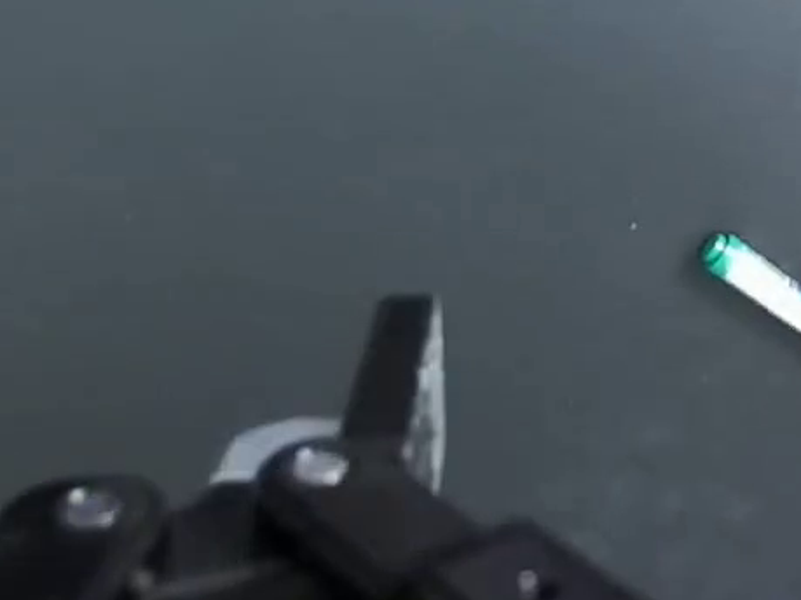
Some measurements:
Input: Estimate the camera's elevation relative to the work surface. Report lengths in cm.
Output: about 57.0 centimeters
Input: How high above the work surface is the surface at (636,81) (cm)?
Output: about 0.0 centimeters
